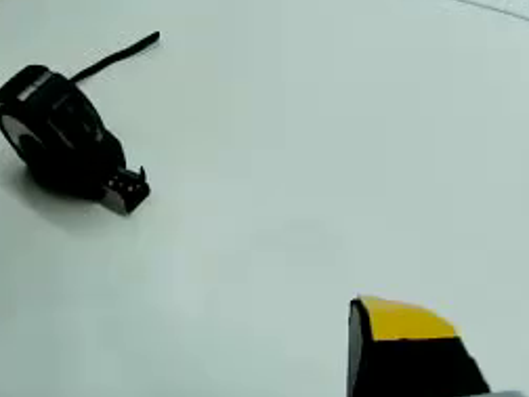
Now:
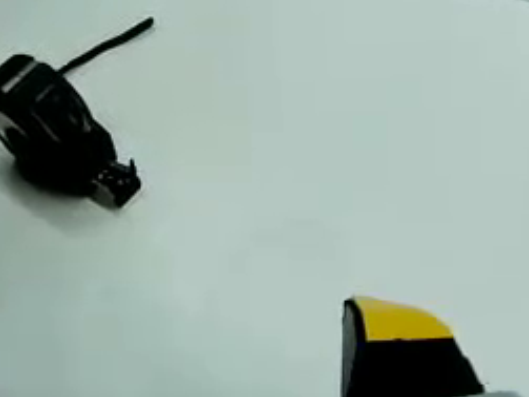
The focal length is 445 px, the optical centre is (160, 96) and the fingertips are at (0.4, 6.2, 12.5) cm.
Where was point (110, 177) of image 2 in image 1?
[120, 184]
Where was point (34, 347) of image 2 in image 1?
[44, 348]
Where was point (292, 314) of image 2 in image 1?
[296, 317]
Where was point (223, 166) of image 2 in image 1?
[228, 175]
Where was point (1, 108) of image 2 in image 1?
[16, 115]
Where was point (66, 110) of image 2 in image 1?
[80, 119]
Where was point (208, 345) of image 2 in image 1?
[215, 346]
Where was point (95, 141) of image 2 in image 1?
[107, 149]
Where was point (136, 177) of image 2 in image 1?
[146, 184]
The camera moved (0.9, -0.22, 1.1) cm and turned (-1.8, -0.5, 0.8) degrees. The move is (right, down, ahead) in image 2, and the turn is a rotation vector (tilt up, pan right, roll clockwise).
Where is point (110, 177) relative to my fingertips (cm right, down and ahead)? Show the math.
Match in image 1: (120, 184)
Lens distortion: small
With the camera's turn undone = (120, 184) rotated by (1.8, 0.5, -0.8) degrees = (125, 170)
Shift in x = 125 − 110 = 15 px
Pixels from centre = 125 − 160 = -35 px
Depth = (focal length × move right − pixels from centre × move ahead) / shift = (445 × 0.9 − (-35) × 1.1) / 15 = (400.5 − (-38.5)) / 15 = 439 / 15 = 29.3 cm
Right of the camera = (x − centre x) × depth / focal length = (110 − 160) × 29.3 / 445 = -3.3 cm
Down from the camera = (y − centre y) × depth / focal length = (177 − 96) × 29.3 / 445 = 5.3 cm
Offset = (right, down, depth) − fingertips = (-3.3, 5.3, 29.3) − (0.4, 6.2, 12.5) = (-3.7, -0.9, 16.8) cm
Between the fingers? no
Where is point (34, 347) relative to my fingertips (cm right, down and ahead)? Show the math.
Match in image 1: (44, 348)
Lens distortion: too large to triangulate
Depth ≈ 21.8 cm
Right of the camera ≈ -7.2 cm
Down from the camera ≈ 14.4 cm
Offset = (right, down, depth) − fingertips = (-7.2, 14.4, 21.8) − (0.4, 6.2, 12.5) = (-7.6, 8.2, 9.3) cm
Between the fingers? no
